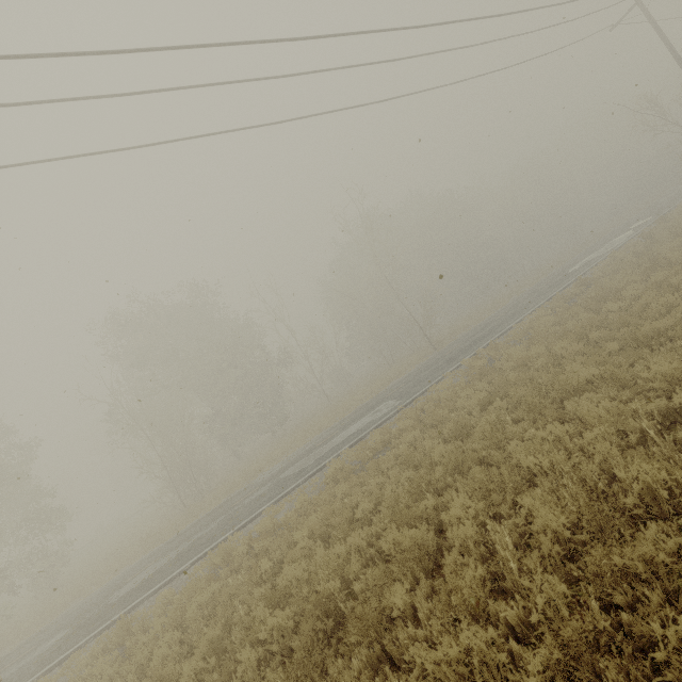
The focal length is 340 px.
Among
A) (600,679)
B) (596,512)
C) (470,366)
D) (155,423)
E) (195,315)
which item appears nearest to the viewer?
(600,679)

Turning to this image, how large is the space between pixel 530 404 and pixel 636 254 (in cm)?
1454

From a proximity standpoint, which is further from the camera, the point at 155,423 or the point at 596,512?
the point at 155,423

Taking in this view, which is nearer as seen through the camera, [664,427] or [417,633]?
[417,633]

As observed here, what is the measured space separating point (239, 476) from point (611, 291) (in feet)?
78.7

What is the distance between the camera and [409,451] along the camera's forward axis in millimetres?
10336

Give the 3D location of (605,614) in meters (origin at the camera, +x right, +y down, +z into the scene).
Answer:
(2.86, 2.95, 3.68)

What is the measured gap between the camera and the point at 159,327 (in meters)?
28.3

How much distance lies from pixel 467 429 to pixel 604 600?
5421 mm

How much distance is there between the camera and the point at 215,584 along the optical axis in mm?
8922

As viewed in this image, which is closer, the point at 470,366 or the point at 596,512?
the point at 596,512

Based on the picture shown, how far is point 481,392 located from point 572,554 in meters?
6.53

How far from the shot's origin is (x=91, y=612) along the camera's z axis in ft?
44.3

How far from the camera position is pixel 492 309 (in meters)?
31.4

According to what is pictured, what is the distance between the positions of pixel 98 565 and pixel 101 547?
11645 millimetres

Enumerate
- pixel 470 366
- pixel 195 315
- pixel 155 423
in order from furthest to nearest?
pixel 195 315
pixel 155 423
pixel 470 366

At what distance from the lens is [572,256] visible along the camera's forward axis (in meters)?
34.3

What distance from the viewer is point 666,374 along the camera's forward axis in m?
5.91

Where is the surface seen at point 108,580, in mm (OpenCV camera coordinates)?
(-12419, 12760, 18188)

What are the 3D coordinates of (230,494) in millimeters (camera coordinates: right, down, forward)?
(-6863, 9582, 21219)
